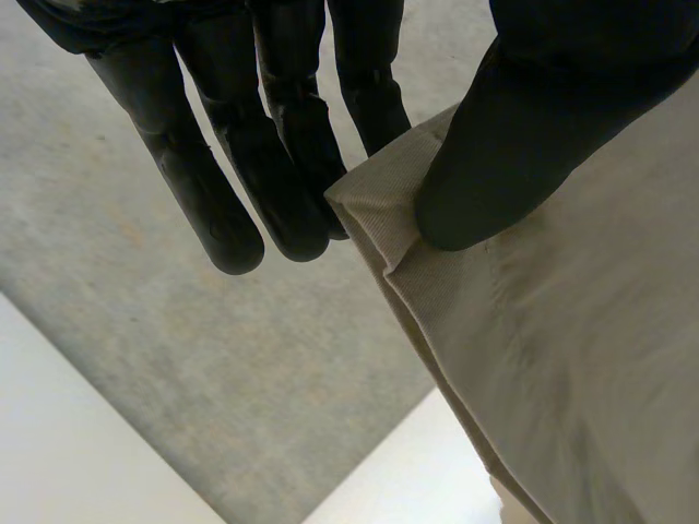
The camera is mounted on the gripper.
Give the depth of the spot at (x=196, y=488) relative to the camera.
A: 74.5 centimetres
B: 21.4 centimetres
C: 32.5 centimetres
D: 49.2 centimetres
A
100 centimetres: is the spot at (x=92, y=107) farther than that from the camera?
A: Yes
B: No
B
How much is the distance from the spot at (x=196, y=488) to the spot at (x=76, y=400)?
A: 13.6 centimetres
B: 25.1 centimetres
B
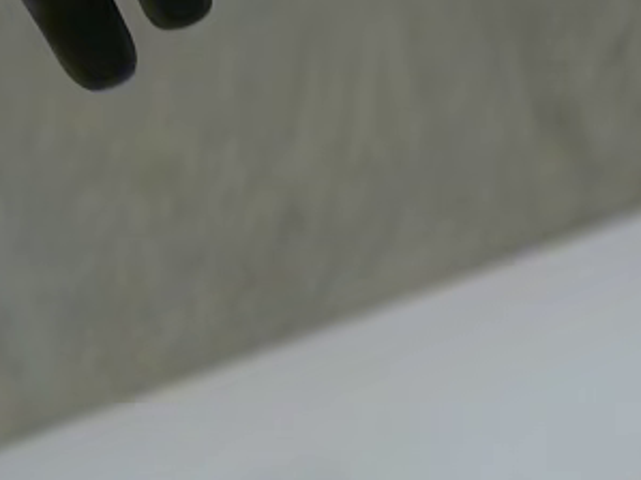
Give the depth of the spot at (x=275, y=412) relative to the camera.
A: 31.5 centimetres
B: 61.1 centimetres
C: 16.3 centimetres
B
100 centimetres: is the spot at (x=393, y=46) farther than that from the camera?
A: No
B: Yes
A
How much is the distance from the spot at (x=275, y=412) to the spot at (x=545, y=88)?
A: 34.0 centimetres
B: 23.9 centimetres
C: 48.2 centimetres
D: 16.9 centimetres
A
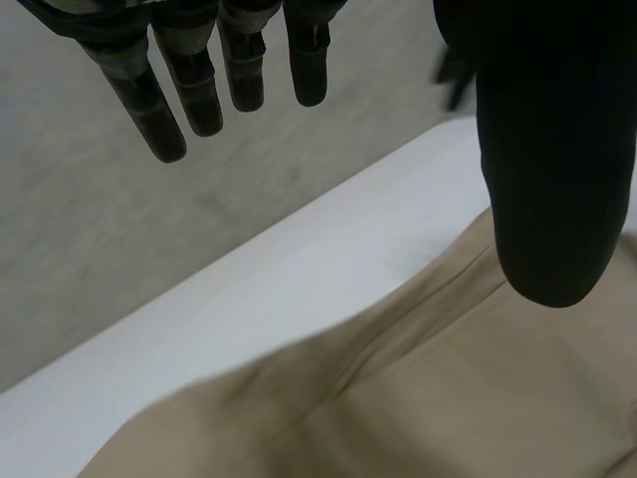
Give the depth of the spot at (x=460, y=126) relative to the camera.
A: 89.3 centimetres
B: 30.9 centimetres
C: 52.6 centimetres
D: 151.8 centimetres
A
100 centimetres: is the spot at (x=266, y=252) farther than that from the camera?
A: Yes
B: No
B
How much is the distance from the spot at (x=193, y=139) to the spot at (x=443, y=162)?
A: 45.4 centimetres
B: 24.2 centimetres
A
